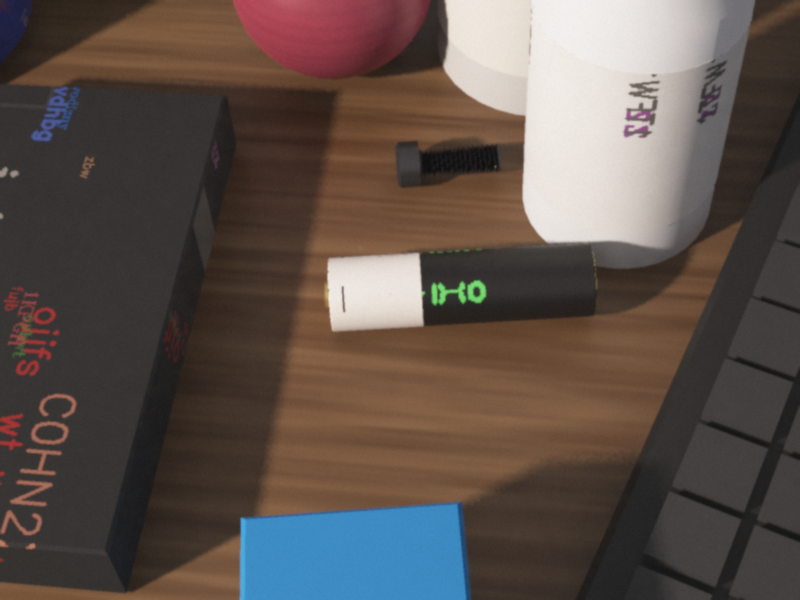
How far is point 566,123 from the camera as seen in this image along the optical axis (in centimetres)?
32.0

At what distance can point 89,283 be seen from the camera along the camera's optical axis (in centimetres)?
33.2

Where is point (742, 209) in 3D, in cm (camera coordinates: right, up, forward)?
(9.1, 2.4, 36.4)

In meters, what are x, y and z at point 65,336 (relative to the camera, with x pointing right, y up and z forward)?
(-0.079, -0.009, 0.323)

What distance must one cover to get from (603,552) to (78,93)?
0.187 meters

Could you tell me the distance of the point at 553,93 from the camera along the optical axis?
317mm

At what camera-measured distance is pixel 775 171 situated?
13.88 inches

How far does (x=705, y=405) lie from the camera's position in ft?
1.013

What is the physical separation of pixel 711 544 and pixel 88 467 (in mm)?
135

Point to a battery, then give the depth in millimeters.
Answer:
(461,287), 332 millimeters

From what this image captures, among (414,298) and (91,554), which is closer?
(91,554)

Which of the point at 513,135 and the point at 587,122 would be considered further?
the point at 513,135

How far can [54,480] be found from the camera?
300 millimetres

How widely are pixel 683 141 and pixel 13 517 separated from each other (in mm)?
172

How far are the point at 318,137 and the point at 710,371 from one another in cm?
13.2

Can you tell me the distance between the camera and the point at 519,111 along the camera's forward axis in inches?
15.20

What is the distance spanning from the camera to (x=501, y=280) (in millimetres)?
332

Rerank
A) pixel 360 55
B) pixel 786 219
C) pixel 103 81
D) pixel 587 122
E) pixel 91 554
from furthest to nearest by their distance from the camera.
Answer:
1. pixel 103 81
2. pixel 360 55
3. pixel 786 219
4. pixel 587 122
5. pixel 91 554
